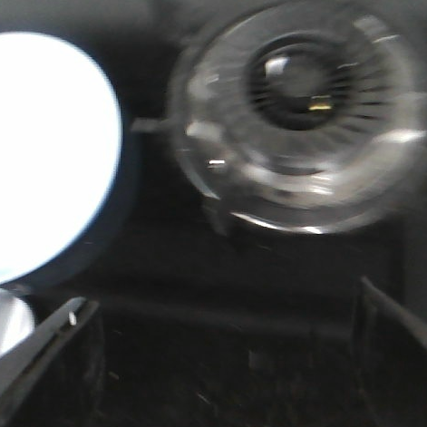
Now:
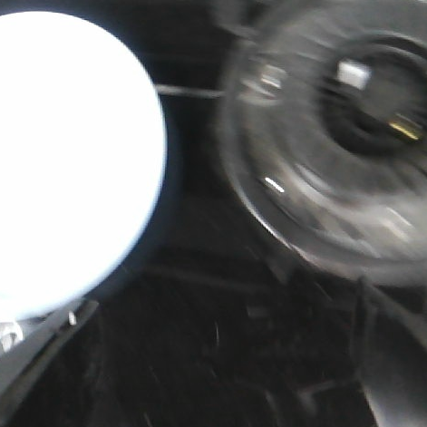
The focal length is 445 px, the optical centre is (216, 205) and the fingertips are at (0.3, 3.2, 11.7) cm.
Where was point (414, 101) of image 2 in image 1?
[326, 78]
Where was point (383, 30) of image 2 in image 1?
[286, 32]
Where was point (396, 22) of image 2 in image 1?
[295, 25]
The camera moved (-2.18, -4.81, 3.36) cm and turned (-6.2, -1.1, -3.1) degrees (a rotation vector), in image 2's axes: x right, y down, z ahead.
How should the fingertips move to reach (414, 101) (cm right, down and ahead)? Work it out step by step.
Same point in image 1: (326, 78)
Lens distortion: small
Without the rotation = (326, 78) rotated by (6.2, 1.1, 3.1) degrees = (348, 30)
Shift in y = 30 - 101 = -71 px
Pixels from centre = 30 - 205 = -175 px
Depth = (focal length * move down - pixels from centre * move ahead) / shift = (445 * (-4.81) - (-175) * 3.36) / (-71) = (-2140.45 - (-588)) / (-71) = -1552.45 / (-71) = 21.9 cm
Right of the camera = (x - centre x) * depth / focal length = (414 - 216) * 21.9 / 445 = 9.7 cm
Down from the camera = (y - centre y) * depth / focal length = (101 - 205) * 21.9 / 445 = -5.1 cm
Offset = (right, down, depth) - fingertips = (9.7, -5.1, 21.9) - (0.3, 3.2, 11.7) = (9.4, -8.3, 10.2) cm
If I closed now, would that point be between the fingertips? no
